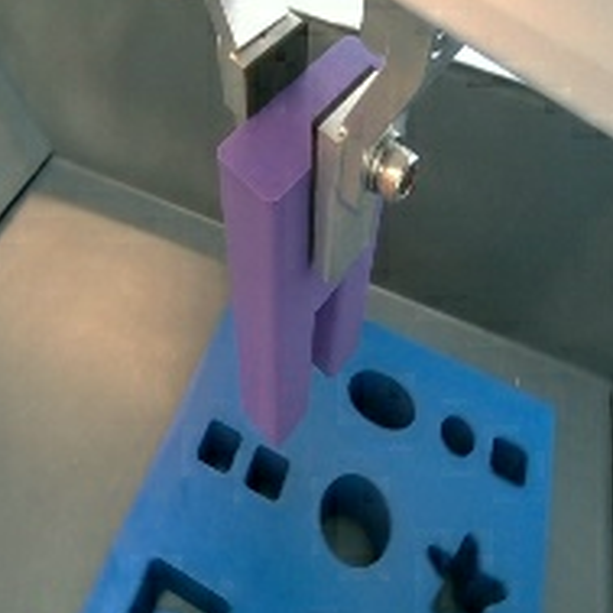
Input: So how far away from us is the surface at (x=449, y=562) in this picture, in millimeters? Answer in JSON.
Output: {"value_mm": 293}
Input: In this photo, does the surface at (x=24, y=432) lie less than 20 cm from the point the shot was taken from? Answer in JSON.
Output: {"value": false}
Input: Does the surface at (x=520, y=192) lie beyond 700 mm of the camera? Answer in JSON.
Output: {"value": false}
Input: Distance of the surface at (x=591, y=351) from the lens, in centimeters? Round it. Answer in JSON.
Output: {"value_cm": 41}
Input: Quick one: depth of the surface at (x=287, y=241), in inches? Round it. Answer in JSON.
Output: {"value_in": 5}
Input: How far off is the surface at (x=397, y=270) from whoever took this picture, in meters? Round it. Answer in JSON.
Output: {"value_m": 0.44}
